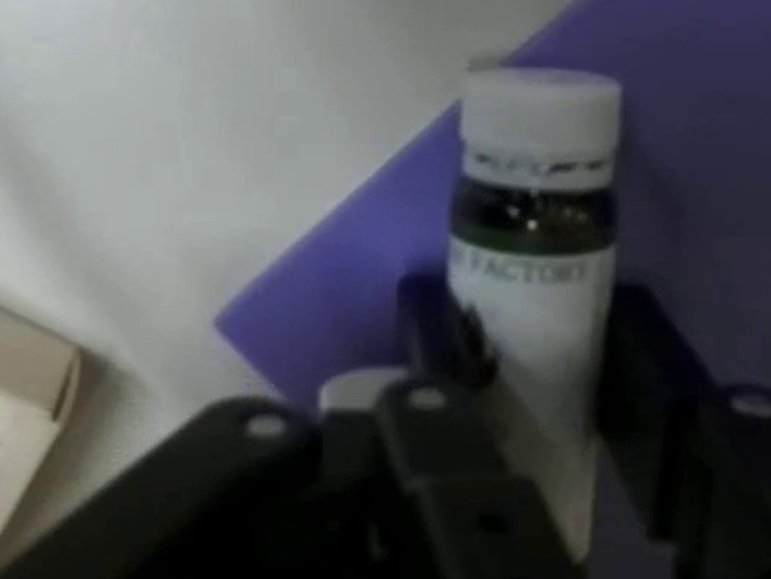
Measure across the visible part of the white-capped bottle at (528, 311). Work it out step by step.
True size ≈ 2.1 cm
Opposite edges: (457, 305), (608, 318)
Size in pixels = √((608 - 457)² + (318 - 305)²) = 152 px
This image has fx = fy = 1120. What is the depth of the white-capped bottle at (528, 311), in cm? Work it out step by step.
Distance from the camera = focal length × true size / size in pixels = 1120 × 2.1 / 152 = 15.5 cm
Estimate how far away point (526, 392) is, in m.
0.153
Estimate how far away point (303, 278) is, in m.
0.177
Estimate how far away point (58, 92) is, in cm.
16.6
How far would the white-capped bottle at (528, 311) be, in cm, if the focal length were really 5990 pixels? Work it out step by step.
Distance from the camera = focal length × true size / size in pixels = 5990 × 2.1 / 152 = 82.8 cm
